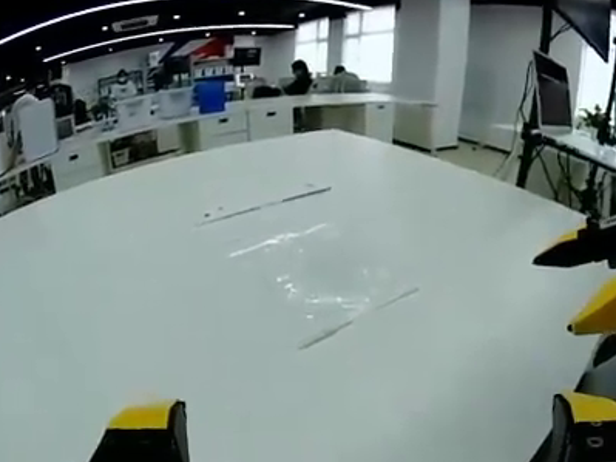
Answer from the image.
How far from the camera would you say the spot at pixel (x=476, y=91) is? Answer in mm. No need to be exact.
roughly 4383 mm
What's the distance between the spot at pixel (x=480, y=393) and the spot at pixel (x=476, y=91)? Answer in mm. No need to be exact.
roughly 5383 mm
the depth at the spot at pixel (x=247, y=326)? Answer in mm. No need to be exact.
roughly 345 mm
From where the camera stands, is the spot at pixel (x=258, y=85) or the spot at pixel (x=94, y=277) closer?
the spot at pixel (x=94, y=277)
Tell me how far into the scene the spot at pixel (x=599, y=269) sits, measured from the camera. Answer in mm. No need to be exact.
roughly 386 mm
